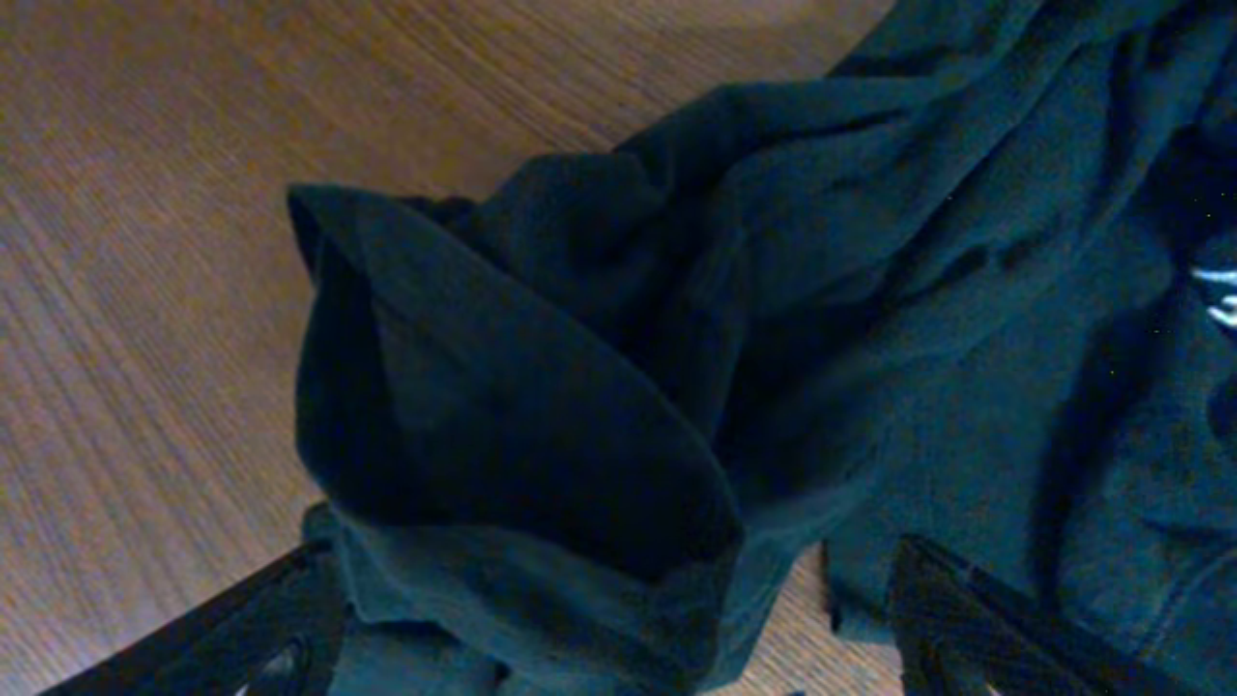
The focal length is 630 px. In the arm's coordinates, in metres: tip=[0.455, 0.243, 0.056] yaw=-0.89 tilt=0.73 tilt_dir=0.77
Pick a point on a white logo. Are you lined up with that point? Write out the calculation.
White logo: pixel (1205, 277)
Going straight down, the gripper lands at: (635, 553)
Error right in the image: about 0.141 m
Error up in the image: about 0.066 m
Image right, in the arm's axes = (cos(yaw), sin(yaw)) = (cos(-0.89), sin(-0.89)) = (0.629, -0.777)
Image up, in the arm's axes = (-sin(yaw), cos(yaw)) = (0.777, 0.629)
Move = error right * image right + error up * image up = 0.141 * (0.629, -0.777) + 0.066 * (0.777, 0.629) = (0.140, -0.068) m
New position = tip + move = (0.455, 0.243) + (0.140, -0.068) = (0.595, 0.175) m
Distance to move = sqrt(0.140^2 + (-0.068)^2) = 0.156 m
Lined up (within 0.02 m)? 0.156 >= 0.02, so no
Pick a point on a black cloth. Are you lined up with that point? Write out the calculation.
Black cloth: pixel (832, 319)
Going straight down, the gripper lands at: (635, 553)
Error right in the image: about 0.050 m
Error up in the image: about 0.056 m
Image right, in the arm's axes = (cos(yaw), sin(yaw)) = (cos(-0.89), sin(-0.89)) = (0.629, -0.777)
Image up, in the arm's axes = (-sin(yaw), cos(yaw)) = (0.777, 0.629)
Move = error right * image right + error up * image up = 0.050 * (0.629, -0.777) + 0.056 * (0.777, 0.629) = (0.075, -0.004) m
New position = tip + move = (0.455, 0.243) + (0.075, -0.004) = (0.530, 0.239) m
Distance to move = sqrt(0.075^2 + (-0.004)^2) = 0.075 m
Lined up (within 0.02 m)? 0.075 >= 0.02, so no
